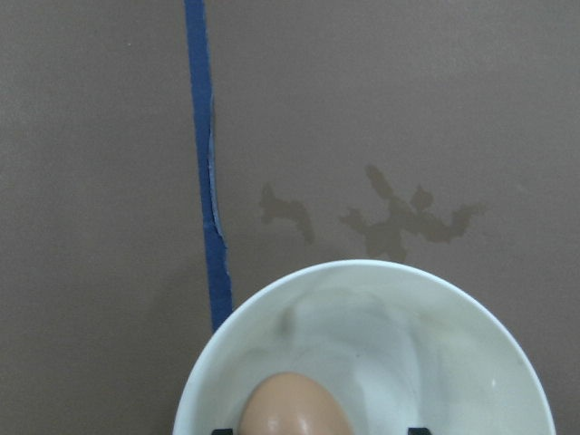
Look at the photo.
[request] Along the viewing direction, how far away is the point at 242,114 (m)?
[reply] 0.198 m.
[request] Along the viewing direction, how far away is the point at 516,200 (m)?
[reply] 0.193 m.
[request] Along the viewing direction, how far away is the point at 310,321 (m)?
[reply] 0.176 m.
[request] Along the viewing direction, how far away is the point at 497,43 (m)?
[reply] 0.206 m.
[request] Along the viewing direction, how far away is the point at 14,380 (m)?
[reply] 0.178 m.
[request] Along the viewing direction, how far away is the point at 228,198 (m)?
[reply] 0.192 m.
